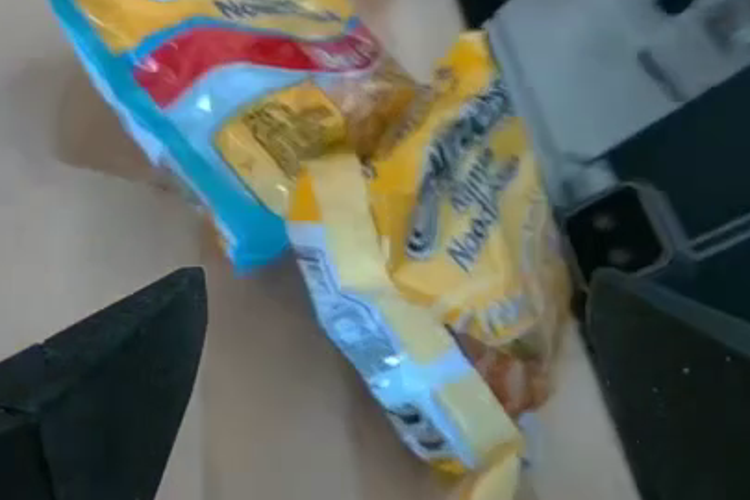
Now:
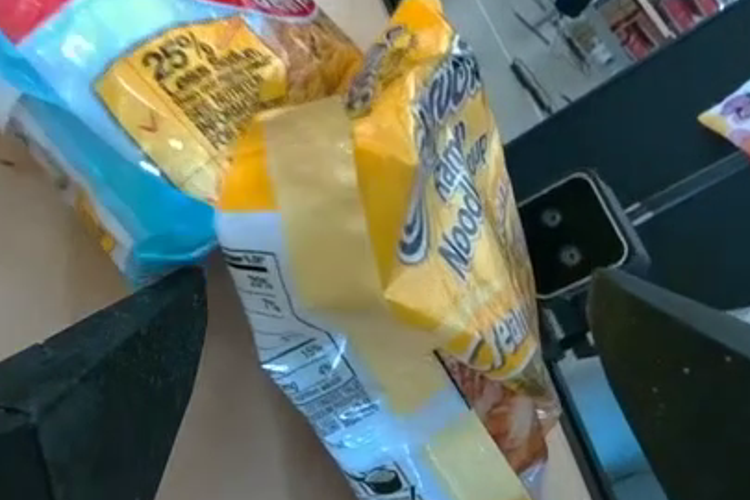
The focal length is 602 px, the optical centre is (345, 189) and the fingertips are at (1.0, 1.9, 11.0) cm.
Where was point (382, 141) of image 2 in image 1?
[393, 180]
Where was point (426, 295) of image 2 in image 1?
[429, 281]
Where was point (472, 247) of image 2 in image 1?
[480, 247]
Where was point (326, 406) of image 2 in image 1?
[367, 357]
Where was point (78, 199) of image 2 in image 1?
[205, 212]
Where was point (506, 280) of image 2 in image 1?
[510, 272]
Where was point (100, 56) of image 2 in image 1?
[215, 116]
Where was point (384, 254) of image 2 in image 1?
[395, 253]
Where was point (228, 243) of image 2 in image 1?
[295, 242]
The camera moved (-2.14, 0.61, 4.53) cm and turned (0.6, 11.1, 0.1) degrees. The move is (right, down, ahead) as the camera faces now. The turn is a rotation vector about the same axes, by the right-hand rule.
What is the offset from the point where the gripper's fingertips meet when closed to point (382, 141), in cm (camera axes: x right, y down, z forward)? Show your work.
Match in image 1: (393, 180)
Lens distortion: small
Corrected for the turn = (393, 180) rotated by (-0.6, -11.1, -0.1) degrees = (276, 186)
Shift in x = 276 - 382 = -106 px
Pixels from centre = 276 - 345 = -69 px
Depth = (focal length · move right - pixels from centre · move ahead) / shift = (602 · (-2.14) - (-69) · 4.53) / (-106) = (-1288.28 - (-312.57)) / (-106) = -975.71 / (-106) = 9.2 cm
Right of the camera = (x - centre x) · depth / focal length = (382 - 345) · 9.2 / 602 = 0.6 cm
Down from the camera = (y - centre y) · depth / focal length = (141 - 189) · 9.2 / 602 = -0.7 cm
From the fingertips = (right, down, depth) - fingertips = (0.6, -0.7, 9.2) - (1.0, 1.9, 11.0) = (-0.4, -2.6, -1.8) cm
Between the fingers? no
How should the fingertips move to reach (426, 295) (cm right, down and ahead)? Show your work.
Match in image 1: (429, 281)
Lens distortion: small
Corrected for the turn = (429, 281) rotated by (-0.6, -11.1, -0.1) degrees = (312, 287)
Shift in x = 312 - 426 = -114 px
Pixels from centre = 312 - 345 = -33 px
Depth = (focal length · move right - pixels from centre · move ahead) / shift = (602 · (-2.14) - (-33) · 4.53) / (-114) = (-1288.28 - (-149.49)) / (-114) = -1138.79 / (-114) = 10.0 cm
Right of the camera = (x - centre x) · depth / focal length = (426 - 345) · 10.0 / 602 = 1.3 cm
Down from the camera = (y - centre y) · depth / focal length = (295 - 189) · 10.0 / 602 = 1.8 cm
From the fingertips = (right, down, depth) - fingertips = (1.3, 1.8, 10.0) - (1.0, 1.9, 11.0) = (0.3, -0.1, -1.0) cm
Between the fingers? yes
